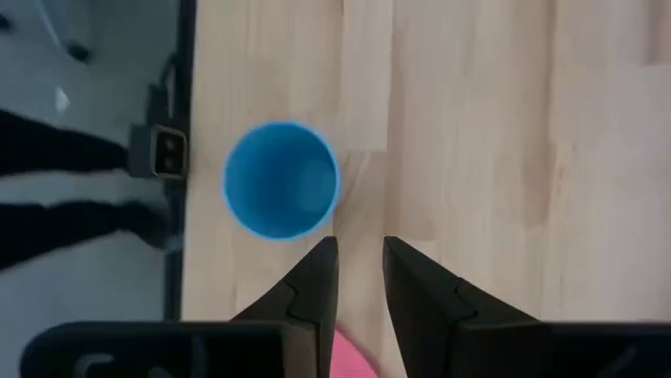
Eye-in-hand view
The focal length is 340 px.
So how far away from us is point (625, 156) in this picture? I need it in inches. Roughly 11 inches from the viewpoint.
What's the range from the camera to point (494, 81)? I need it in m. Estimated at 0.30 metres.
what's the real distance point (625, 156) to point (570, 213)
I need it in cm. Roughly 6 centimetres.
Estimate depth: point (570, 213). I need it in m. It's roughly 0.29 metres from the lens.
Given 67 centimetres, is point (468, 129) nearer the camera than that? Yes
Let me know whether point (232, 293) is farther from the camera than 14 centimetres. Yes
